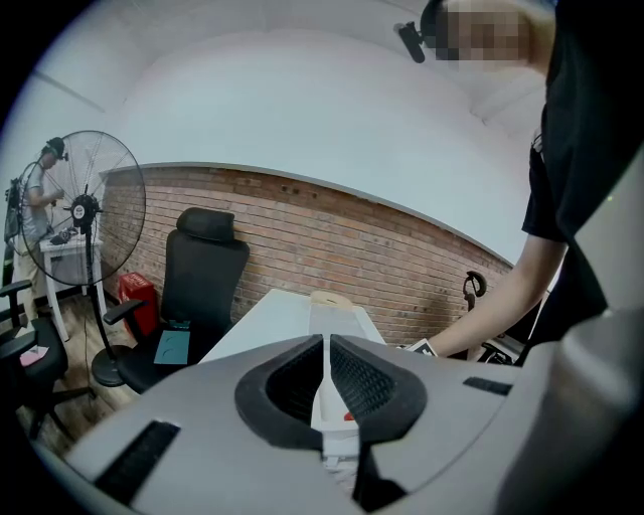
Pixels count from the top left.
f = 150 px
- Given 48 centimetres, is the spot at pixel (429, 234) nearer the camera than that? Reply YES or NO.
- NO
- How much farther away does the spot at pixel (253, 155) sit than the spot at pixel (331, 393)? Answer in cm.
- Something like 41.9 centimetres.
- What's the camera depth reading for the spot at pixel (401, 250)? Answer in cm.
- I'd say 99.5 centimetres.
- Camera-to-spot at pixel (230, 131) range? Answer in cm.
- About 68.5 centimetres.
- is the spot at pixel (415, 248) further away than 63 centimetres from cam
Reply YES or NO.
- YES
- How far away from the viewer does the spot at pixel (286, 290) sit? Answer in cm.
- The depth is 95.2 centimetres.
